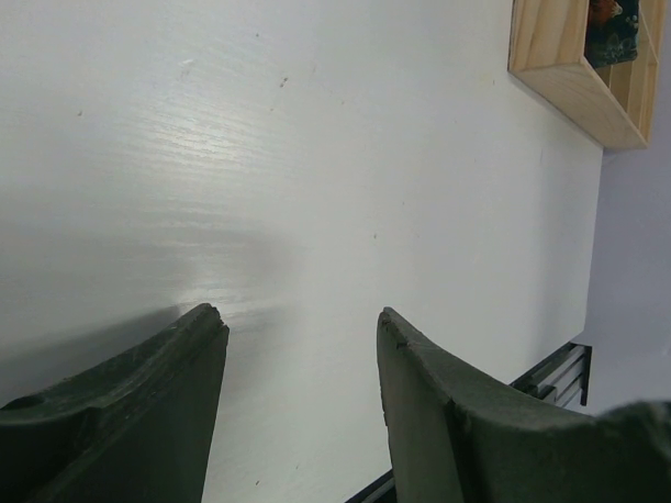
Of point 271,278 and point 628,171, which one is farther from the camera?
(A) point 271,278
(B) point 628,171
B
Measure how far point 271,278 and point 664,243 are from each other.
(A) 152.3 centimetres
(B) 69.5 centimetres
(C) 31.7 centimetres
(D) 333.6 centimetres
B
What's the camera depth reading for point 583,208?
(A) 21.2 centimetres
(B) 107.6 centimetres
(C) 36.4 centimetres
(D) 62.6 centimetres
D
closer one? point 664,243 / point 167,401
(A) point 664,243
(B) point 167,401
B
